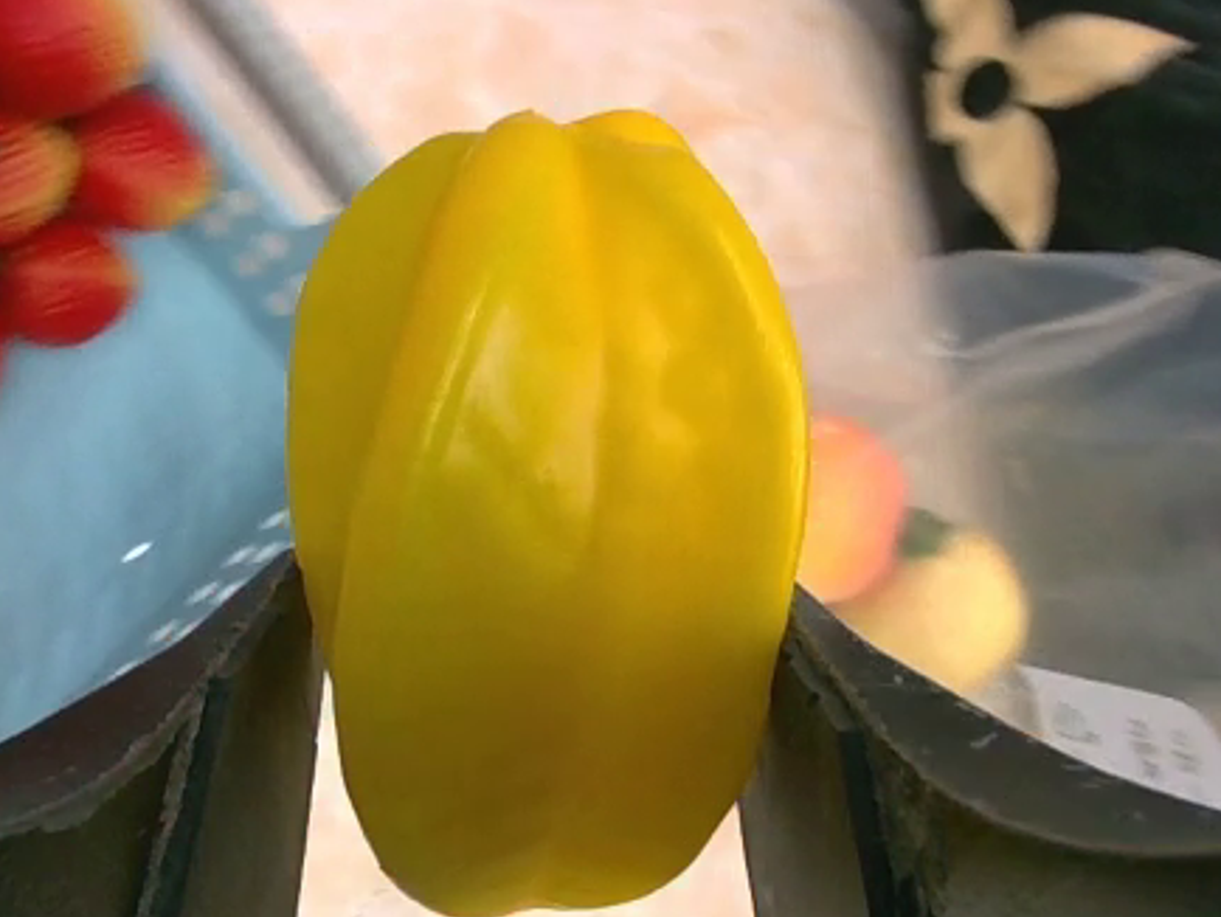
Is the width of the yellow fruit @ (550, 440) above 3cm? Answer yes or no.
Yes

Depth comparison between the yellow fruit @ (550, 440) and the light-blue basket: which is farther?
The light-blue basket

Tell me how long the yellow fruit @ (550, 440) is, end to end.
8.6cm

